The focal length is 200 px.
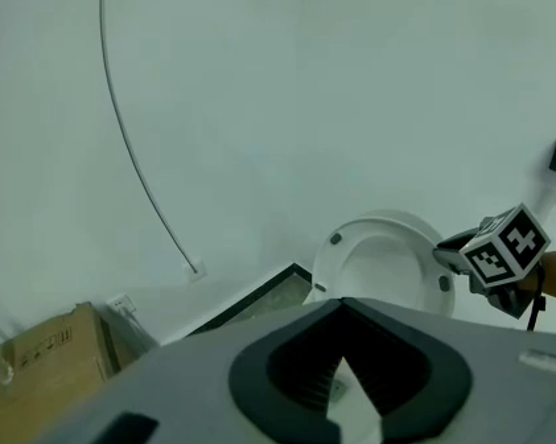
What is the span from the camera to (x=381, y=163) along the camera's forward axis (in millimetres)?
638

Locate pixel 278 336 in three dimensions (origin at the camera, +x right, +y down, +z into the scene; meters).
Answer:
(-0.002, 0.046, 0.077)

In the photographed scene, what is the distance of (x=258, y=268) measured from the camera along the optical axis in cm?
114.0

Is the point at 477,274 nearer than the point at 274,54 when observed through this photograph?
Yes

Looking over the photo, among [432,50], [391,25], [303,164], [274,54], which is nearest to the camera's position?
[432,50]

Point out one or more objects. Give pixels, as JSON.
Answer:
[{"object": "seat", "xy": [375, 264]}]

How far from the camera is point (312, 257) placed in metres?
1.159

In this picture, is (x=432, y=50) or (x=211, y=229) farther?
(x=211, y=229)

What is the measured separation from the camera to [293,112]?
33.77 inches

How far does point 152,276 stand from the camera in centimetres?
75.7

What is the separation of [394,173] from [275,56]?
0.679 m

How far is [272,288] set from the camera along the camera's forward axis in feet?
4.159

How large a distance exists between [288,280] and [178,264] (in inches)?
28.43

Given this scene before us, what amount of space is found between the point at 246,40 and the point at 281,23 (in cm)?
19.7

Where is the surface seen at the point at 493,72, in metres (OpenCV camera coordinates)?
(0.561, -0.418, 0.247)

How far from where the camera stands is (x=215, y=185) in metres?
0.791

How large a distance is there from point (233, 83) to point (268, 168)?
39.1cm

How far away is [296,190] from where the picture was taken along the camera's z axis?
104.0cm
